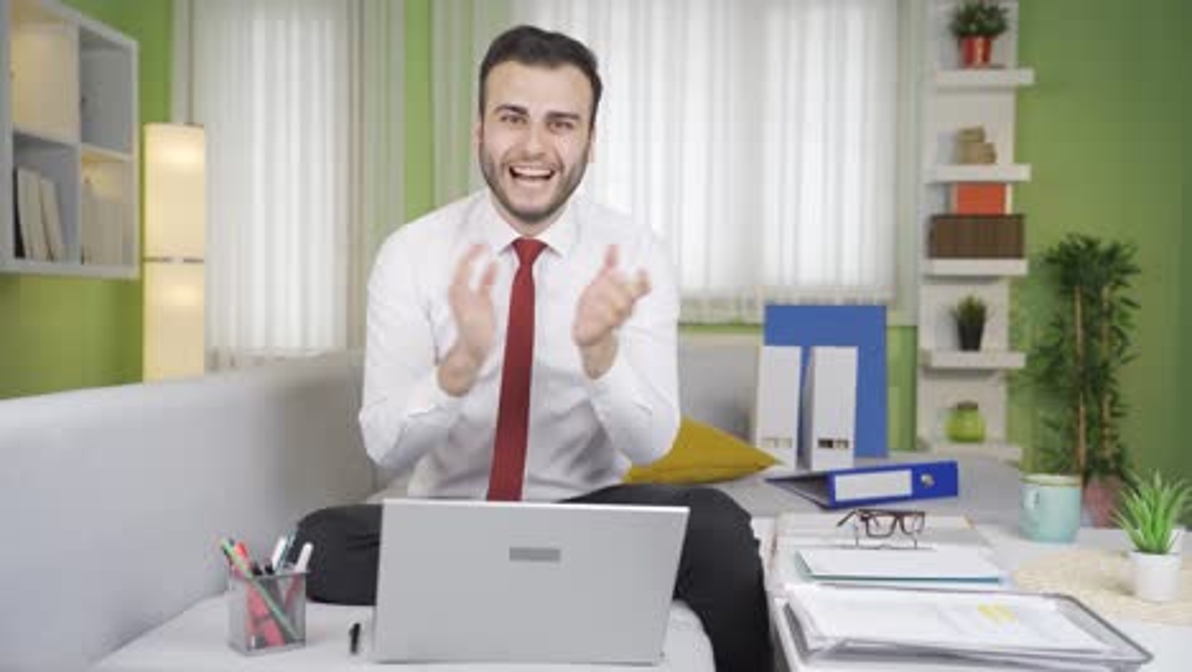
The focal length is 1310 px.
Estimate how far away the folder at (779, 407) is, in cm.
327.3
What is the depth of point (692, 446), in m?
3.115
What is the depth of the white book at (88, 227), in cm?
419.9
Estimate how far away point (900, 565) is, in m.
1.622
